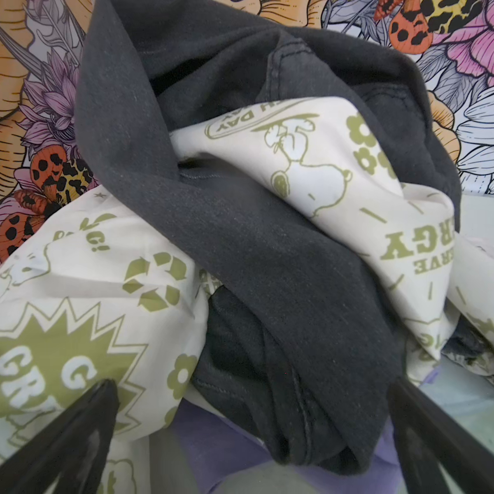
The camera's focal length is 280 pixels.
**Question:** As pictured, are the gripper fingers to the left or the right of the cloth seen at (89, 309)?
**Answer:** Right.

**Question:** I need the dark grey garment seen at (300, 362) at the cloth seen at (89, 309). Do I move it left or right in the picture?
**Answer:** Left.

**Question:** Moving the gripper 1.8 inches ahead, are its fingertips left short of the cloth seen at (89, 309)? Reply YES or NO.
**Answer:** NO.

**Question:** To increase the distance from the cloth seen at (89, 309), which vertical direction in the image should the gripper take?
**Answer:** Down.

